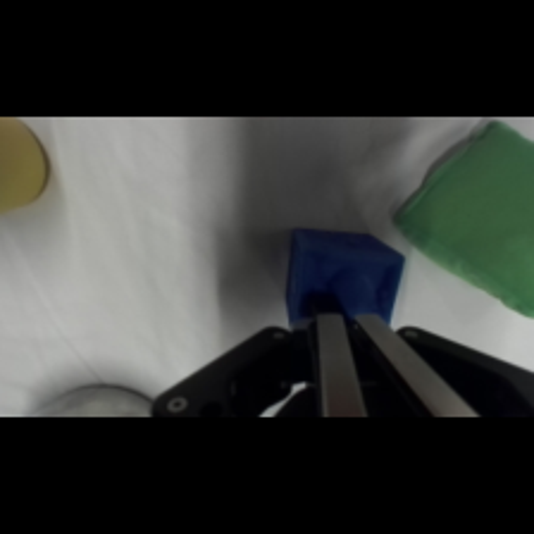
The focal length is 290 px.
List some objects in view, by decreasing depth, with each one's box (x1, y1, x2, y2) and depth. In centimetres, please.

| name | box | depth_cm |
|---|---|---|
| green cloth | [396, 122, 534, 317] | 17.1 |
| yellow cylinder | [0, 117, 48, 212] | 16.1 |

